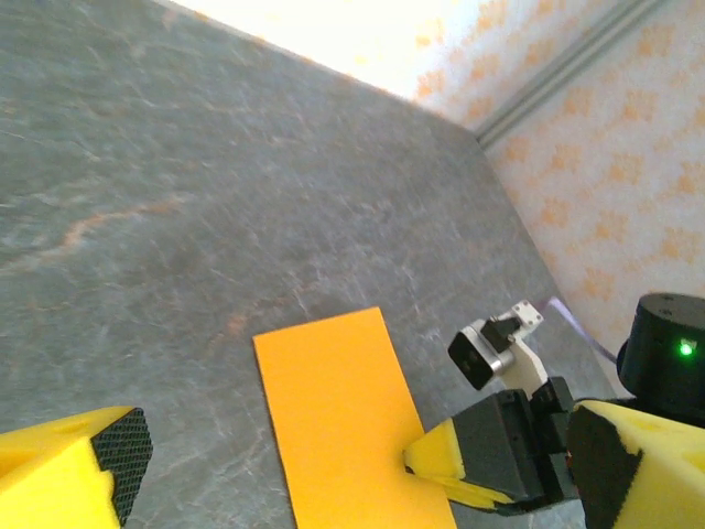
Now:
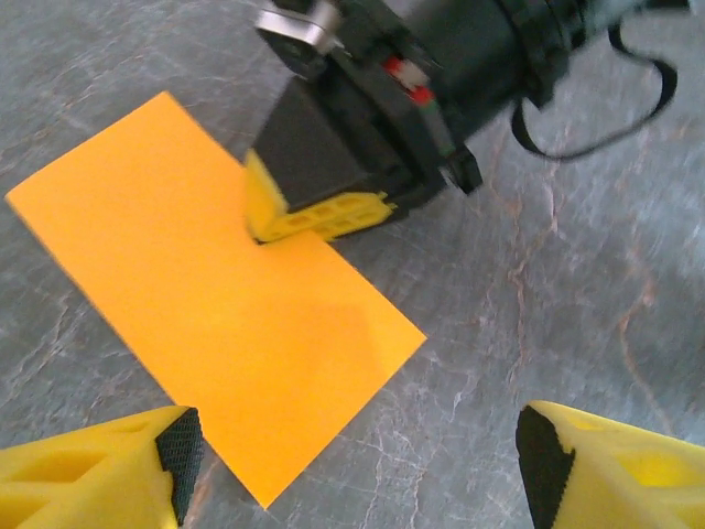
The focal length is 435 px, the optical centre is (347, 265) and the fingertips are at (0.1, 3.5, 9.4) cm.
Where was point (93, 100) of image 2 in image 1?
[314, 293]
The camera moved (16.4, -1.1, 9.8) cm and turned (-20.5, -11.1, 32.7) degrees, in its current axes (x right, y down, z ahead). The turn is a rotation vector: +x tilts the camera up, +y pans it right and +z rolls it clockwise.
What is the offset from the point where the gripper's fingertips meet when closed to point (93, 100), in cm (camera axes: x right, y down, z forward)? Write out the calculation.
Same point in image 1: (314, 293)
Lens distortion: small
Without the rotation = (314, 293) rotated by (20.5, 11.1, -32.7) degrees = (371, 131)
Disparity in x = 371 - 93 = 278 px
Pixels from centre = 371 - 347 = 24 px
Depth = (focal length × move right - pixels from centre × move ahead) / disparity = (435 × 16.4 - 24 × 9.8) / 278 = (7134 - 235.2) / 278 = 6898.8 / 278 = 24.8 cm
Right of the camera ≈ -14.7 cm
Down from the camera ≈ -9.5 cm
Offset = (right, down, depth) - fingertips = (-14.7, -9.5, 24.8) - (0.1, 3.5, 9.4) = (-14.8, -13.0, 15.4) cm
Would closing now pinch that exact spot? no
